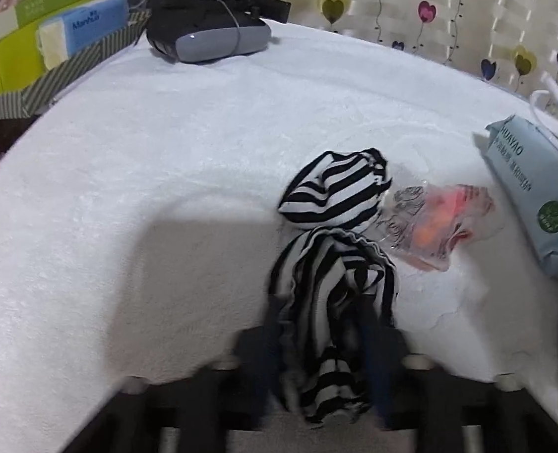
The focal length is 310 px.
Prompt: How far is the surface at [177, 133] from where the picture was taken (inches)? Digits only.
Response: 8.2

Prompt: need distance the surface at [177, 133] to the surface at [516, 156]
I need it in inches. Digits only.
Response: 10.3

Prompt: What distance is the surface at [516, 156] from the camera at (inches)? Digits only.
Response: 7.2

Prompt: Need the camera-distance difference: the surface at [204, 153] minus the surface at [413, 324]. I need it in inches. Digits only.
Response: 2.5

